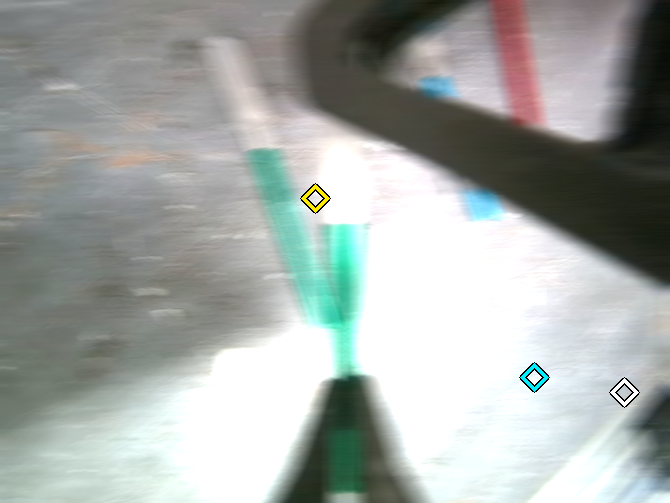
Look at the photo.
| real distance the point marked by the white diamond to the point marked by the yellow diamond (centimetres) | 30.3 |
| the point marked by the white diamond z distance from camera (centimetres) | 23.4 |
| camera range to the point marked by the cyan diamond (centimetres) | 20.6 |
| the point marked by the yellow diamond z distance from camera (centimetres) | 16.0 |
